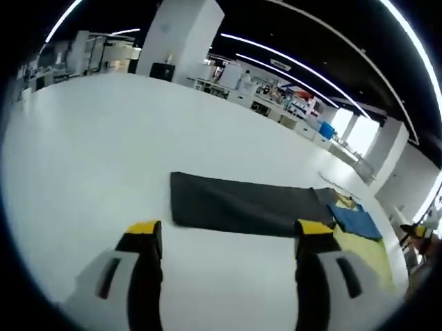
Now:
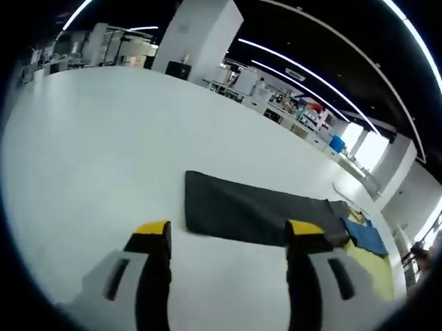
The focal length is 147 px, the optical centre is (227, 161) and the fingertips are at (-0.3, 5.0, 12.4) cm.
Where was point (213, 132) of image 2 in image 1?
[196, 132]
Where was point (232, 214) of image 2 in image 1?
[215, 207]
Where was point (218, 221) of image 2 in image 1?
[205, 215]
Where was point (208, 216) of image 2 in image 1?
[195, 211]
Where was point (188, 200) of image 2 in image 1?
[174, 198]
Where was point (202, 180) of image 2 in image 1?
[186, 180]
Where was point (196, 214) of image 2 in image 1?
[182, 210]
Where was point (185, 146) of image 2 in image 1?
[169, 148]
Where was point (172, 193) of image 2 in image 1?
[160, 193]
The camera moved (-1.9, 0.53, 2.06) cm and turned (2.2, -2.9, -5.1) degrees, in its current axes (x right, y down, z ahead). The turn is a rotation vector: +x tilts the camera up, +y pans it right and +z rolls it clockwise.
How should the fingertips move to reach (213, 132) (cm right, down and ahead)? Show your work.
Same point in image 1: (196, 132)
Lens distortion: small
Without the rotation = (196, 132) rotated by (-2.2, 2.9, 5.1) degrees = (206, 136)
Shift in x = 206 - 213 = -7 px, too small to triangulate
Depth ≈ 34.0 cm
Right of the camera ≈ -3.3 cm
Down from the camera ≈ -6.9 cm
Offset = (right, down, depth) - fingertips = (-3.3, -6.9, 34.0) - (-0.3, 5.0, 12.4) = (-3.0, -11.9, 21.6) cm
Is that point where the fingertips would close? no
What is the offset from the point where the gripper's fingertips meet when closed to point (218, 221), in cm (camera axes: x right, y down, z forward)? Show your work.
Same point in image 1: (205, 215)
Lens distortion: too large to triangulate
Depth ≈ 14.7 cm
Right of the camera ≈ -0.9 cm
Down from the camera ≈ 6.4 cm
Offset = (right, down, depth) - fingertips = (-0.9, 6.4, 14.7) - (-0.3, 5.0, 12.4) = (-0.6, 1.4, 2.3) cm
Is that point where the fingertips would close? no
